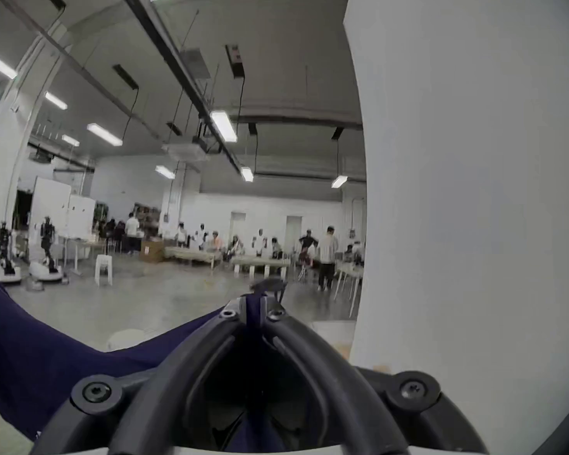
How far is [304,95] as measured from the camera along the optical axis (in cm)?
557.5

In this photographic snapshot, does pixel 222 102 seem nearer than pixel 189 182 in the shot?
Yes

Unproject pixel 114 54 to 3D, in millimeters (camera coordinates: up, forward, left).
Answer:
(4289, 3153, 4161)

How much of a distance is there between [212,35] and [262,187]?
5.78 m

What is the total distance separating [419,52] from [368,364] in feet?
4.02

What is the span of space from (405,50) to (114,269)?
616.3 centimetres

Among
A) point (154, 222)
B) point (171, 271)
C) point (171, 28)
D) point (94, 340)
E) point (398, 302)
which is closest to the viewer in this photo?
point (398, 302)

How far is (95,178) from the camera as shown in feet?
25.39

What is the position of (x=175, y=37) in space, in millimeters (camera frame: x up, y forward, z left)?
(4153, 3176, 2278)

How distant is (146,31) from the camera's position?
1.61 metres

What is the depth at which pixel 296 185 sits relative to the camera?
8.61 m

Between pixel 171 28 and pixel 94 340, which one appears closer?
pixel 94 340

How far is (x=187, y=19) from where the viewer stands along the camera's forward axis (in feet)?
8.96

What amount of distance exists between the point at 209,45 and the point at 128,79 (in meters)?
2.83

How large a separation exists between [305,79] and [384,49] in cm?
522.1

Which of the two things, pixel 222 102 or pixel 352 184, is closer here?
pixel 222 102

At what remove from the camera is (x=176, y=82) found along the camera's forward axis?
4.75 m

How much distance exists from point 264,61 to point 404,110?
16.876 feet

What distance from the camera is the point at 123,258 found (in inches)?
230.06

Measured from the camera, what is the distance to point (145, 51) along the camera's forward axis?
3374 mm

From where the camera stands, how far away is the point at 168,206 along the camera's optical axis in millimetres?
8077

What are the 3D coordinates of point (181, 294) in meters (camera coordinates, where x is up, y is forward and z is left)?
(-1.314, 3.785, 1.913)

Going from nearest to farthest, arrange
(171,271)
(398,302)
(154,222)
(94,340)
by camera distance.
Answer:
(398,302)
(94,340)
(171,271)
(154,222)
